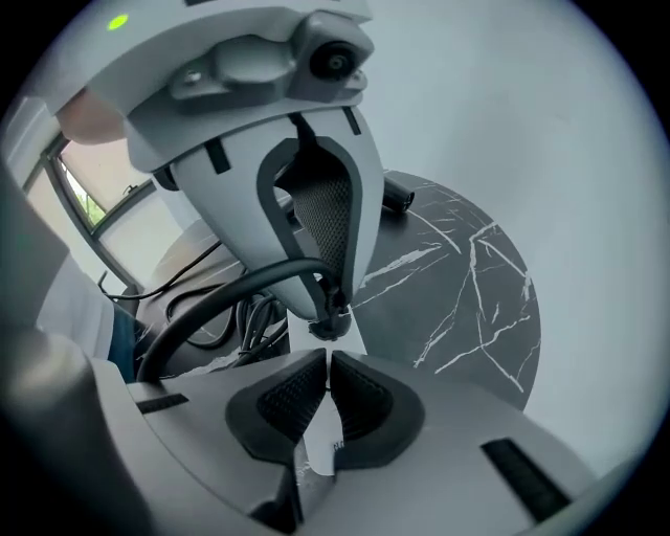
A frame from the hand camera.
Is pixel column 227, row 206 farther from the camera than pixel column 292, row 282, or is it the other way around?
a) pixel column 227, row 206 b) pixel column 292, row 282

b

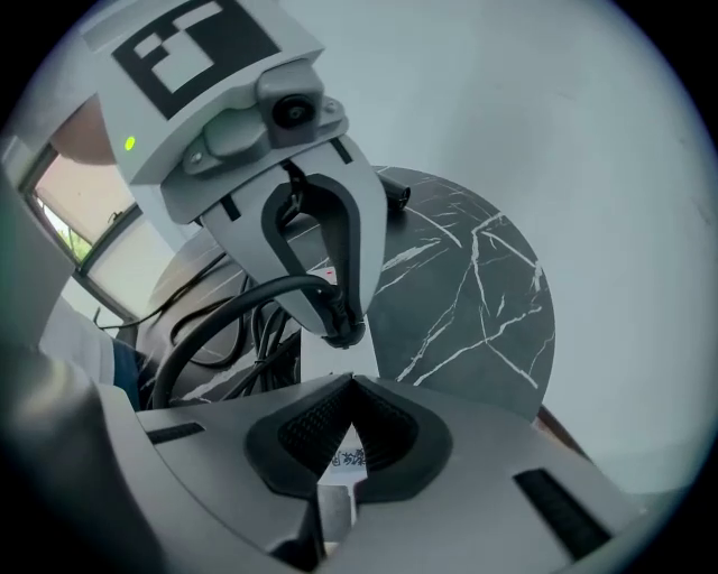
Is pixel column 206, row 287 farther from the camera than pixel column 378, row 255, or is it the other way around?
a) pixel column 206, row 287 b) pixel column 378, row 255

a

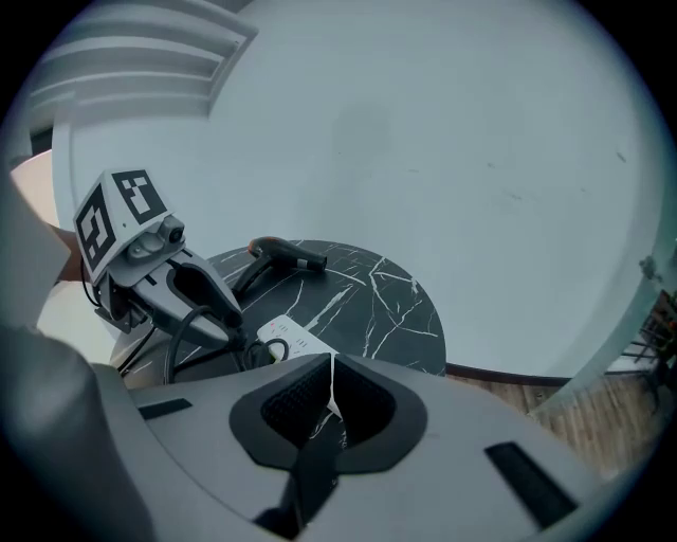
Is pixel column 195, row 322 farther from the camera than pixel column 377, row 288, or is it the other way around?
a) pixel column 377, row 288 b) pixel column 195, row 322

a

